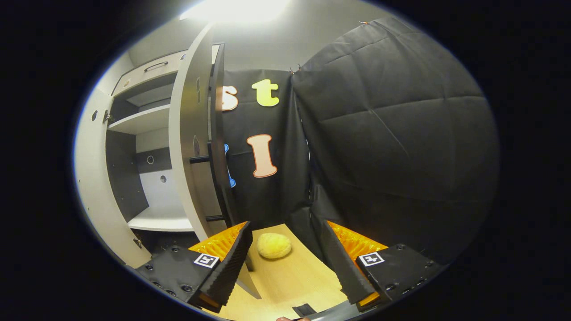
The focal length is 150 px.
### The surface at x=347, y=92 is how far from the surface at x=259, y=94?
62.0 cm

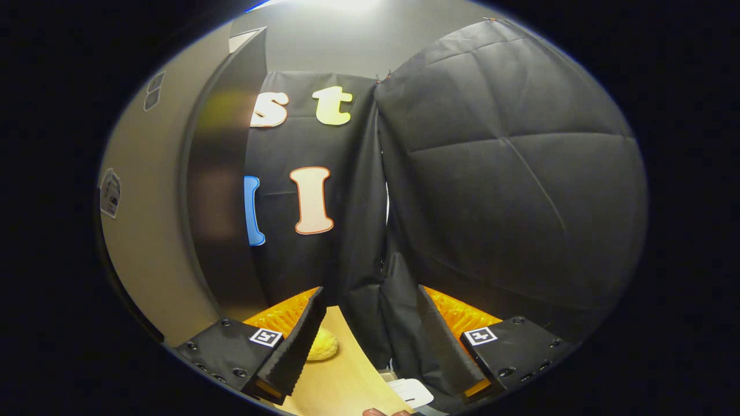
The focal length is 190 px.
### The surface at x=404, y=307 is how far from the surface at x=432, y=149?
75.6 cm

